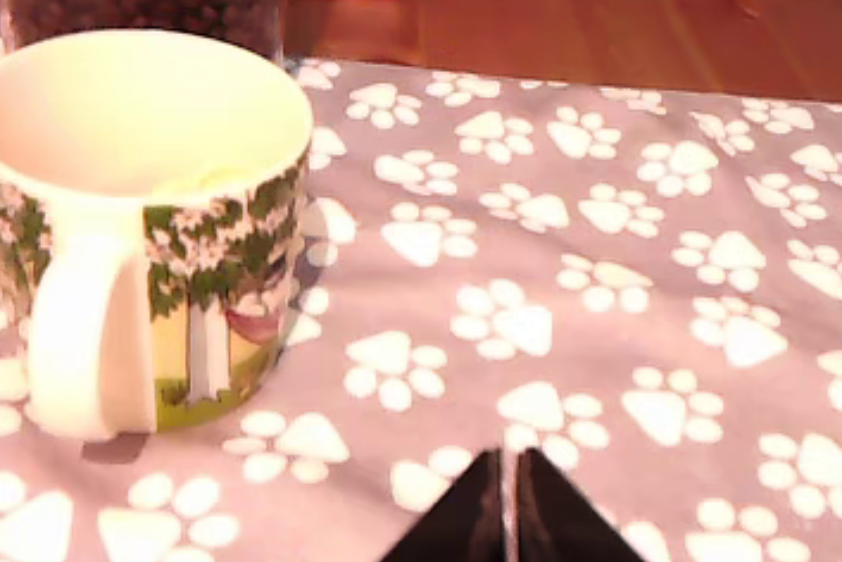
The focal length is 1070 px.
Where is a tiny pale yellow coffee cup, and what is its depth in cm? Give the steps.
Location: (136, 153)
Opposite edges: (117, 32), (195, 422)
Size in pixels = sqrt((195 - 117)**2 + (422 - 32)**2) = 398 px
True size ~ 10.7 cm
Depth = focal length * true size / size in pixels = 1070 * 10.7 / 398 = 28.8 cm
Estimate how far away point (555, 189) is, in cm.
40.3
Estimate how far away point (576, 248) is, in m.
0.371
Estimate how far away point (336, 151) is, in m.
0.403
